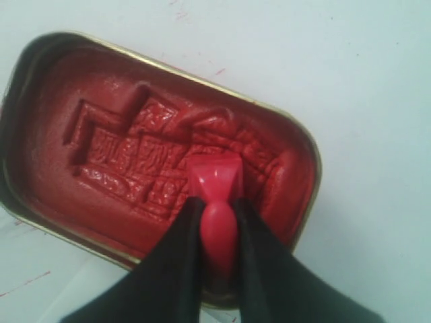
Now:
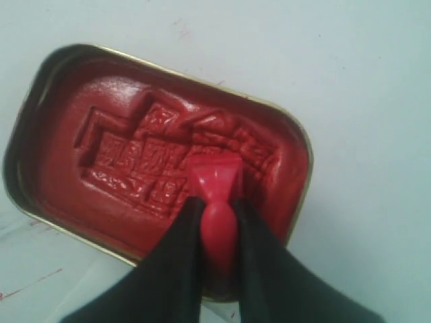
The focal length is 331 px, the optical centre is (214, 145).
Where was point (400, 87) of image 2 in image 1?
[422, 76]
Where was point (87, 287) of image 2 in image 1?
[77, 292]
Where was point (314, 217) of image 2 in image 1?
[323, 219]
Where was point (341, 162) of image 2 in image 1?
[354, 159]
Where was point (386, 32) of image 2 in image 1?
[407, 15]
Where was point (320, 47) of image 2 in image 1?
[334, 31]
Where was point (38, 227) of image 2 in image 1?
[23, 227]
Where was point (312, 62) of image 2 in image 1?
[325, 48]
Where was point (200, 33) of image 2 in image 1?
[199, 15]
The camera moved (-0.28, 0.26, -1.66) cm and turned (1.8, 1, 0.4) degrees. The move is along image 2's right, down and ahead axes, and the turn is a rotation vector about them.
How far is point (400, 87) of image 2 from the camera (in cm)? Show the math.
Match in image 1: (422, 76)
Lens distortion: small
With the camera's turn undone = (422, 76) rotated by (-1.8, -1, -0.4) degrees = (412, 86)
Shift in x = 412 - 400 = 12 px
Pixels from centre = 412 - 214 = 198 px
Depth = (focal length · move right - pixels from centre · move ahead) / shift = (331 · (-0.28) - 198 · (-1.66)) / 12 = (-92.68 - (-328.68)) / 12 = 236 / 12 = 19.7 cm
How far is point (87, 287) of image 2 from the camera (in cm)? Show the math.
Match in image 1: (77, 292)
Lens distortion: small
With the camera's turn undone = (77, 292) rotated by (-1.8, -1, -0.4) degrees = (69, 307)
Shift in y = 307 - 287 = 20 px
Pixels from centre = 307 - 145 = 162 px
Depth = (focal length · move down - pixels from centre · move ahead) / shift = (331 · 0.26 - 162 · (-1.66)) / 20 = (86.06 - (-268.92)) / 20 = 354.98 / 20 = 17.7 cm
